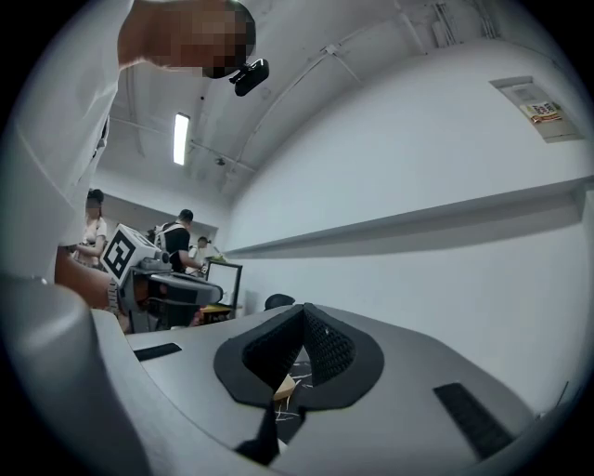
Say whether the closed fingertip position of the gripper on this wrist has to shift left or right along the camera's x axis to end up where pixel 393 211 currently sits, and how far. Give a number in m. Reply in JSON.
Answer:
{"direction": "right", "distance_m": 0.448}

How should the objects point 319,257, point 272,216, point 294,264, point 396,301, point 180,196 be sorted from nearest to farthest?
point 396,301
point 319,257
point 294,264
point 272,216
point 180,196

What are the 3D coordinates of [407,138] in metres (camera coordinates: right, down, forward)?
(0.601, -0.556, 0.586)

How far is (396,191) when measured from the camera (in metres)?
0.605

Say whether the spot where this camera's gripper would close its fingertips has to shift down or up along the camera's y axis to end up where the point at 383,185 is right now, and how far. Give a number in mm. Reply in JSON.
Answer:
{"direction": "up", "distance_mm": 323}

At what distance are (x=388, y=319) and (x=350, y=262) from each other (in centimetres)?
40.3

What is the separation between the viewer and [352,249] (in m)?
0.887

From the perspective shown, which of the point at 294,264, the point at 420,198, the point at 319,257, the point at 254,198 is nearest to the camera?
the point at 420,198

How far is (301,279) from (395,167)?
1061mm

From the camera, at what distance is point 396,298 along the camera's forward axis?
607mm

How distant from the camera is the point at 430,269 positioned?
20.56 inches

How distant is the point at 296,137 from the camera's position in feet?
5.545

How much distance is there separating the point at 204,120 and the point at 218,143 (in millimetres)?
517

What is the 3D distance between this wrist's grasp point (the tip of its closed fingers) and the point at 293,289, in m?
1.203

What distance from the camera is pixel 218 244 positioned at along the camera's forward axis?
10.945 ft

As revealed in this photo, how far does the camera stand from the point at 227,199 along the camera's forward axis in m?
3.633

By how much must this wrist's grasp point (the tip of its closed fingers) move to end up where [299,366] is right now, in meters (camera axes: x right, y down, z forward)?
(-0.007, 0.584, 0.431)

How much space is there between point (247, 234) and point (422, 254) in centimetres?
208.5

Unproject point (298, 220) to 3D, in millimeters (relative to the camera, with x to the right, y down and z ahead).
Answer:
(-31, -127, 1164)

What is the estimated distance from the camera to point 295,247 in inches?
53.18

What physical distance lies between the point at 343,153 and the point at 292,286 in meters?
1.196

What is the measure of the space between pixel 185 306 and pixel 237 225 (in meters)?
2.820

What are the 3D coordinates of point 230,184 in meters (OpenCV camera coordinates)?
(-1.793, -1.292, 3.182)

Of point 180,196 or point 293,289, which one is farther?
point 180,196

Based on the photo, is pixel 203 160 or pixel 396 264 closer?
pixel 396 264

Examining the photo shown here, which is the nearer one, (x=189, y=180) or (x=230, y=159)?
(x=230, y=159)

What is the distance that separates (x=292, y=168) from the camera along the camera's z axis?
149.5cm
